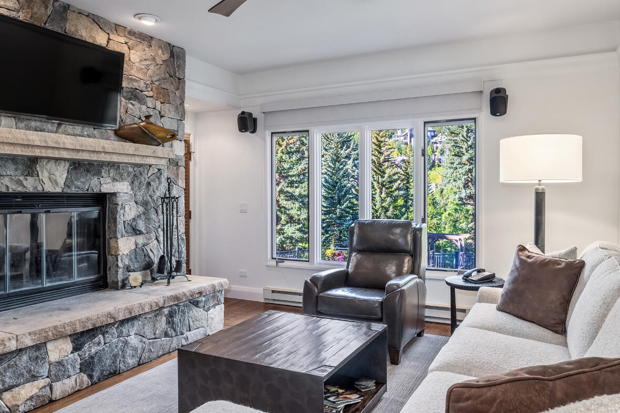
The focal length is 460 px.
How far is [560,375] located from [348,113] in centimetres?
395

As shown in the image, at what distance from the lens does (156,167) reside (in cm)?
404

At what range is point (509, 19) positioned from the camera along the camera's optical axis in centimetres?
345

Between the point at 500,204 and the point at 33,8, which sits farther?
the point at 500,204

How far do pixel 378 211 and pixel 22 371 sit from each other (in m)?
3.07

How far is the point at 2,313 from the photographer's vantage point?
119 inches

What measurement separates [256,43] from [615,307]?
11.6ft

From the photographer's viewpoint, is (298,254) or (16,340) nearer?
(16,340)

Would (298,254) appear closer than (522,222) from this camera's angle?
No

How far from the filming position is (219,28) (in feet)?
12.4

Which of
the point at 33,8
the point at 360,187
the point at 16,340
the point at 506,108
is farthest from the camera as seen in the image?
the point at 360,187

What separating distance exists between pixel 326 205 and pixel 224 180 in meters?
1.31

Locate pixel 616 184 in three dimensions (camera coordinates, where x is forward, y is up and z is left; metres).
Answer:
(3.52, 0.18, -2.44)

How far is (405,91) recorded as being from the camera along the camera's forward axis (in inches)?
169

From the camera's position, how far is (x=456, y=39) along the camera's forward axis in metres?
3.95

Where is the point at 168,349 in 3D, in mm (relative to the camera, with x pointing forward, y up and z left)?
(3580, -1061, 1046)

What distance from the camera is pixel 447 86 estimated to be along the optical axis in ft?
13.3

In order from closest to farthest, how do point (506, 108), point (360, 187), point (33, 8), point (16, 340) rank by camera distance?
point (16, 340)
point (33, 8)
point (506, 108)
point (360, 187)

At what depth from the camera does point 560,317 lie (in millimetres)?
2268

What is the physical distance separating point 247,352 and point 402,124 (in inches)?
114

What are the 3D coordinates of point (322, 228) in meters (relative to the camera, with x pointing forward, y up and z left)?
(4.94, -0.22, -0.14)

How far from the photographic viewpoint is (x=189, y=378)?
231 cm

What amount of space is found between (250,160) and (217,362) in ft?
10.8
